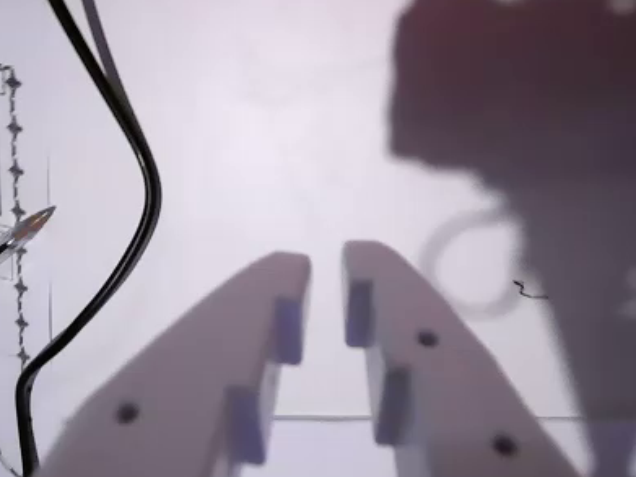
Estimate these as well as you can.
The range from the camera to the point at <583, 432> is 8.5 inches.
The camera depth at the point at <181, 26> is 6.8 inches.
From where the picture was taken, the point at <521, 376> is about 8.2 inches away.
The straight-line distance between the point at <439, 160> and the point at <583, 432> is 4.4 inches.
The point at <181, 26> lies at a distance from the point at <438, 258> of about 4.5 inches.
In this image, the depth of the point at <438, 258> is roughly 7.7 inches.
distance from the point at <544, 315> to the point at <521, 376> is roughly 1.0 inches
Judging by eye, the point at <544, 315> is 7.8 inches from the camera.
